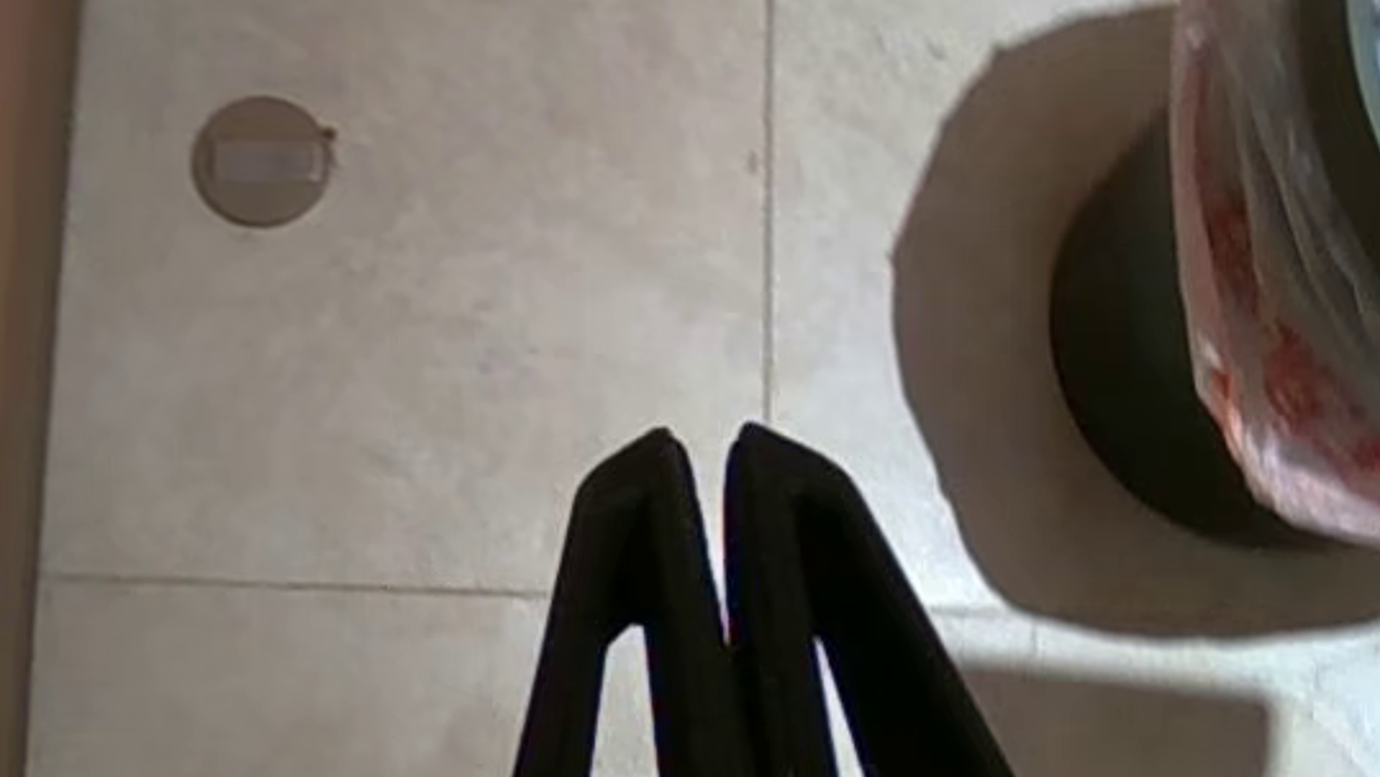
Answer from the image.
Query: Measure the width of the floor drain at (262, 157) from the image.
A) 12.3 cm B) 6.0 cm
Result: B)
